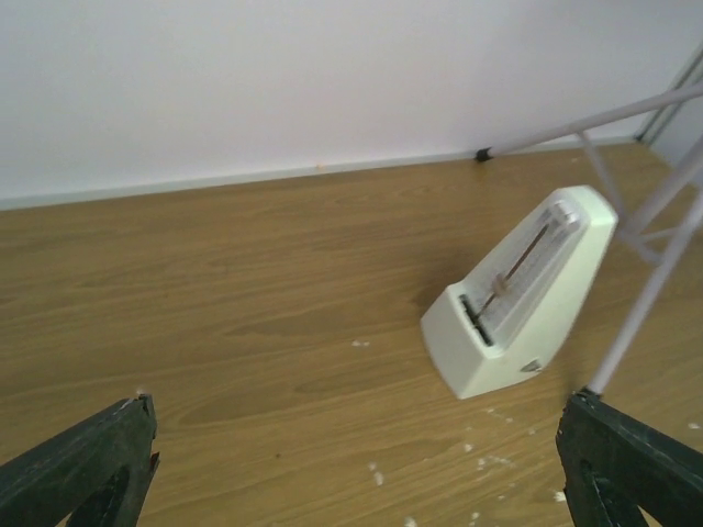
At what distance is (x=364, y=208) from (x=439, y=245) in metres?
0.107

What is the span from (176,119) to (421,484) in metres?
0.451

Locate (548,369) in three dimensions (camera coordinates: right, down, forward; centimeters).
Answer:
(20.1, 10.3, 43.4)

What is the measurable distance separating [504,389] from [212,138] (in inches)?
16.97

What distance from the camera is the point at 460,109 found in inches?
24.18

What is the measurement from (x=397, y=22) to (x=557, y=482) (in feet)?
1.615

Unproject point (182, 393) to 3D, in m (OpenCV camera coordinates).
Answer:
(-0.144, 0.108, 0.369)

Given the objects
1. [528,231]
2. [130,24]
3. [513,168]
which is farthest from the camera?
[513,168]

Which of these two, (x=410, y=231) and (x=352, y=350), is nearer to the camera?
(x=352, y=350)

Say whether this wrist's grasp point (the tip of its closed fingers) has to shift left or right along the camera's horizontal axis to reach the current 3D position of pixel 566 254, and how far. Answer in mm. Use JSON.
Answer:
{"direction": "right", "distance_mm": 149}

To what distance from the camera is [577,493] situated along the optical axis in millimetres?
86

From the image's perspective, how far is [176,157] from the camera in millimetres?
523

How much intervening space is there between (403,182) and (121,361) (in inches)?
15.95

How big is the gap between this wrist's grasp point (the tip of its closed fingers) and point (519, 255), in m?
0.270

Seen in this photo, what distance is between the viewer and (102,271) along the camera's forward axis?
17.27 inches

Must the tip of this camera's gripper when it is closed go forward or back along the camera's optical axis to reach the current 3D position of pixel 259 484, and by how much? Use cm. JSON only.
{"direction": "forward", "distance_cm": 23.6}

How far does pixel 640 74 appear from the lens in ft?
2.243

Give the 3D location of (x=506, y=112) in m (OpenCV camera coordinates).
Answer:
(0.238, -0.236, 0.650)

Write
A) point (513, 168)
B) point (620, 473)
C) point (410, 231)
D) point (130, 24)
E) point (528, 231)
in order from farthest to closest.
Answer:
point (513, 168) > point (410, 231) > point (130, 24) > point (528, 231) > point (620, 473)

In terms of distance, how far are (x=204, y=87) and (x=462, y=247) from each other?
35.0 centimetres

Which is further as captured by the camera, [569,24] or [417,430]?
[569,24]

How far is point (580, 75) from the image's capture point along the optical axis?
0.640 metres

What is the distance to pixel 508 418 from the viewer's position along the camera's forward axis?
39.3 cm

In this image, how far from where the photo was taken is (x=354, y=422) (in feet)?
1.224

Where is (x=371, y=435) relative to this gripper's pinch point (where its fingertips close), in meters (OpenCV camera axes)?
(0.018, 0.109, 0.273)

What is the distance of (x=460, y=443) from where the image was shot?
0.373 meters

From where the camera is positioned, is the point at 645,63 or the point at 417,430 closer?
the point at 417,430
